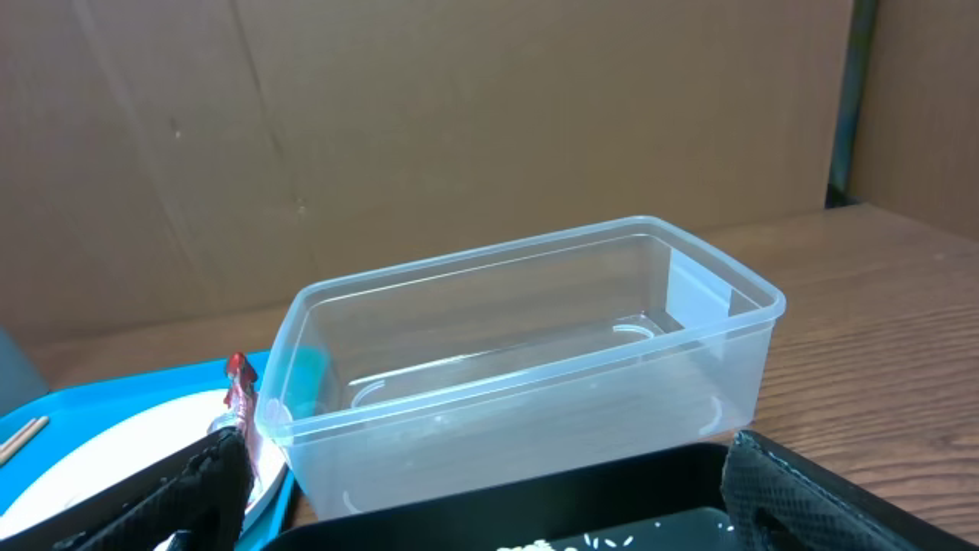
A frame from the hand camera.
[INFO] lateral correction for the large white plate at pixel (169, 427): Left
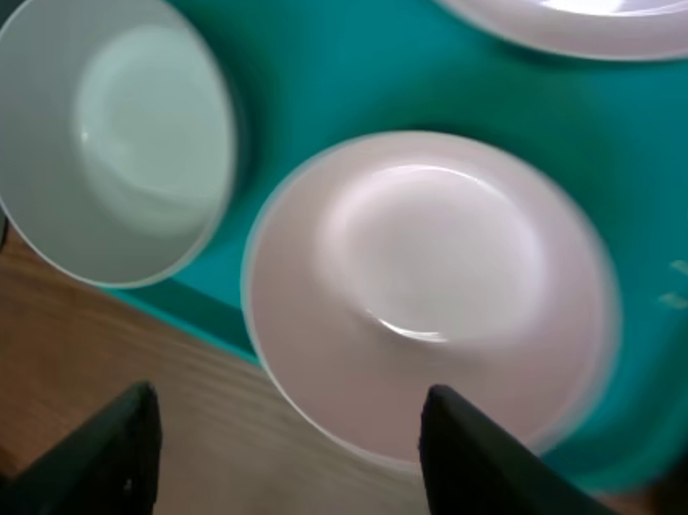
[INFO] lateral correction for the large white plate at pixel (427, 270): Right
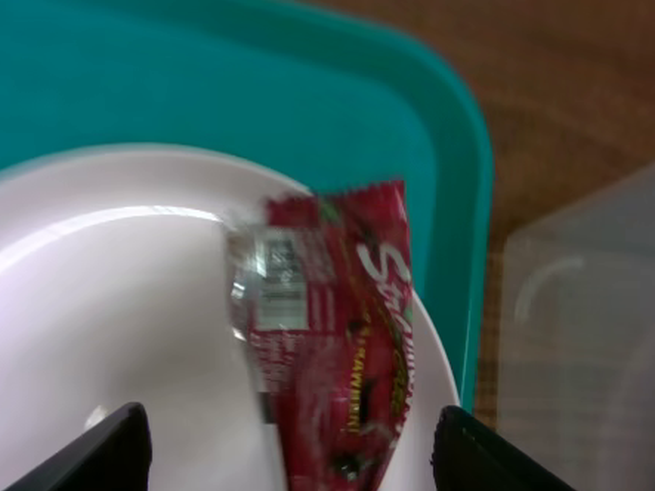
[INFO] lateral correction for the large white plate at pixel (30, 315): Left
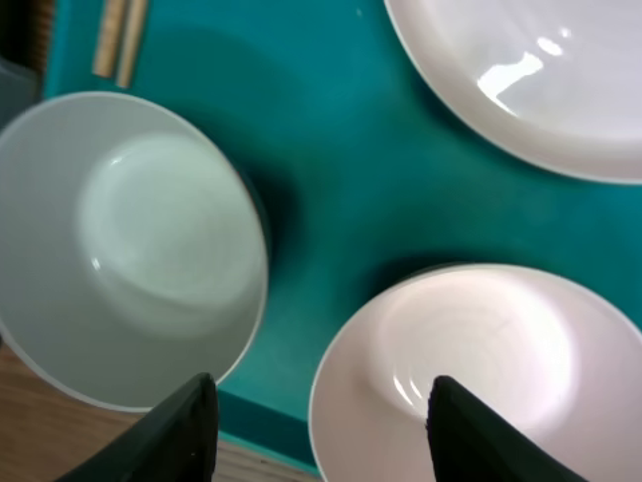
[INFO] lateral correction for the tray at pixel (397, 196): Right
